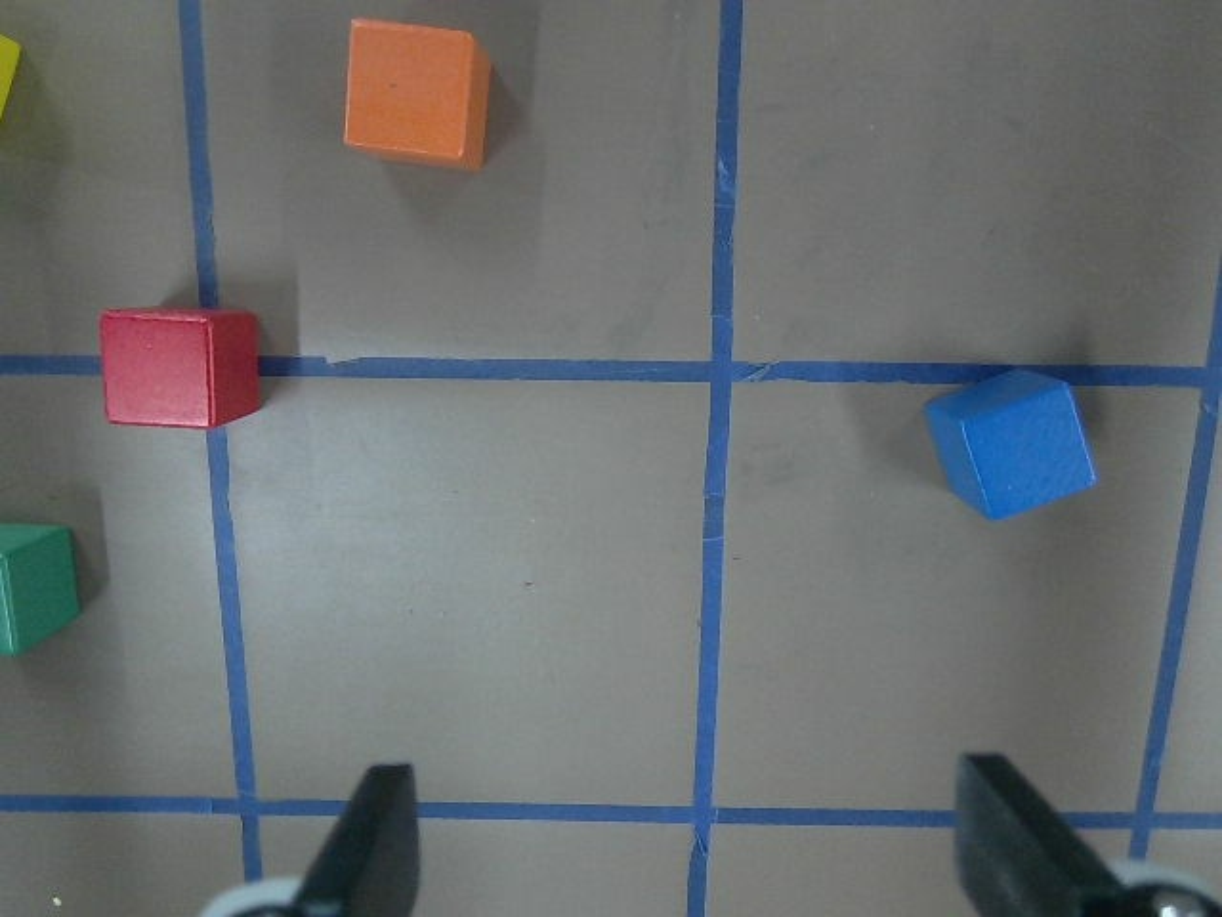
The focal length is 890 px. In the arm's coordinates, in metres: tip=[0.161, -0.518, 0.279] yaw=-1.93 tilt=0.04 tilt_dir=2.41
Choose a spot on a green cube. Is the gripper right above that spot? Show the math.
Green cube: pixel (41, 602)
Spot straight below the gripper: (648, 493)
Gap right in the image ≈ -0.293 m
Gap up in the image ≈ -0.044 m
Image right, in the arm's axes = (cos(yaw), sin(yaw)) = (cos(-1.93), sin(-1.93)) = (-0.352, -0.936)
Image up, in the arm's axes = (-sin(yaw), cos(yaw)) = (0.936, -0.352)
Move = gap right × image right + gap up × image up = -0.293 × (-0.352, -0.936) + (-0.044) × (0.936, -0.352) = (0.062, 0.290) m
New position = tip + move = (0.161, -0.518) + (0.062, 0.290) = (0.223, -0.228) m
Length of the move = √(0.062² + 0.290²) = 0.297 m
Lined up (within 0.02 m)? 0.297 ≥ 0.02, so no
